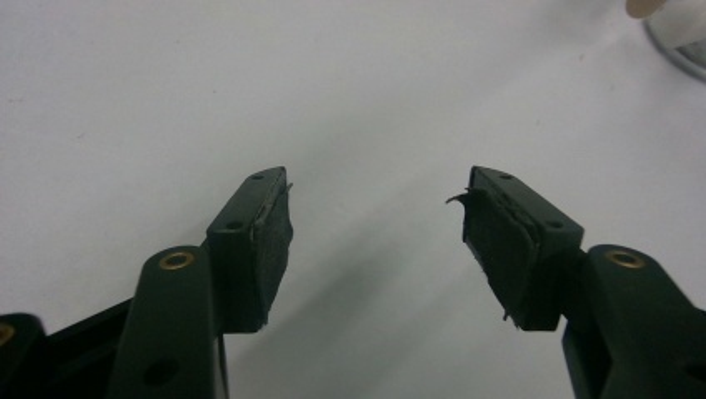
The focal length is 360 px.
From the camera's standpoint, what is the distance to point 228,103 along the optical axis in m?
0.160

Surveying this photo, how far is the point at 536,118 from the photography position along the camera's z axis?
175mm

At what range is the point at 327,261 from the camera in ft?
0.448

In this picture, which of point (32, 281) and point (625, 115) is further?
point (625, 115)

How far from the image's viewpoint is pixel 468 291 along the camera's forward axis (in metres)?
0.138

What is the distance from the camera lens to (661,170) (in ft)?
0.560

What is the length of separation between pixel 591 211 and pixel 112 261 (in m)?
0.194

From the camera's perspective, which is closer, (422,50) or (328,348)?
(328,348)

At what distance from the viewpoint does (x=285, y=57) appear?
0.173m

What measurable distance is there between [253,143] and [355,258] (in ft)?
0.213

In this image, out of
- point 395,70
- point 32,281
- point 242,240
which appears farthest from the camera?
point 395,70

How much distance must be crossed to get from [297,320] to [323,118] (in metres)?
0.086

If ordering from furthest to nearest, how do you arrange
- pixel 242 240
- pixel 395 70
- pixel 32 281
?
1. pixel 395 70
2. pixel 32 281
3. pixel 242 240

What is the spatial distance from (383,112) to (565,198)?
0.089m

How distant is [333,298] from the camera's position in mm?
131

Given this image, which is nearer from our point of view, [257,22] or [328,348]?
[328,348]

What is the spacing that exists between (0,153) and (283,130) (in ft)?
0.358

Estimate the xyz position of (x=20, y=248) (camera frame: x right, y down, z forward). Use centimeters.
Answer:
(-11.7, 1.7, 12.7)

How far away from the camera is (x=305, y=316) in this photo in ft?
0.420

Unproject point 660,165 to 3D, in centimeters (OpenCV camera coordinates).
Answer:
(14.7, -1.7, 17.2)

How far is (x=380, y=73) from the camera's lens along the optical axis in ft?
0.576

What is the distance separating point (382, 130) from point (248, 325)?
109mm

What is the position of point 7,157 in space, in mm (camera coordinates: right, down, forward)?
(-135, -17, 140)
